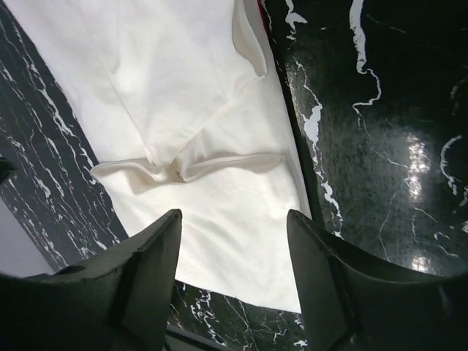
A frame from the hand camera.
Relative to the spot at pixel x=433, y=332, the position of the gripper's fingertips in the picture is higher.
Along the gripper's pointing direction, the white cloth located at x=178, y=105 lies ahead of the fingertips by 124 millimetres.
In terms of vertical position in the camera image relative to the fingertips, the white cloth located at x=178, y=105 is further up.
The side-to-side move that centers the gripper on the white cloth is 48 millimetres left.
